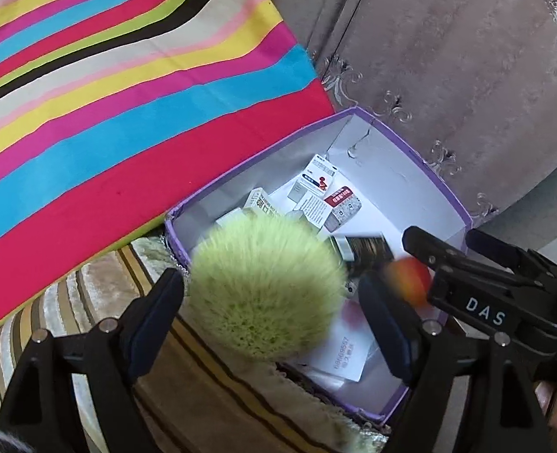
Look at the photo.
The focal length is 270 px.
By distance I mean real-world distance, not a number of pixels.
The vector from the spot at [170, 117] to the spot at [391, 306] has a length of 25.9 cm.
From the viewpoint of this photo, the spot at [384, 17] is 64.7 cm away.
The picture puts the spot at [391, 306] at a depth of 8.8 cm.
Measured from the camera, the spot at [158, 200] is 20.0 cm away.
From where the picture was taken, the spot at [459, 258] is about 11.9 cm away.
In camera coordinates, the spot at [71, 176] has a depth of 18.0 cm.
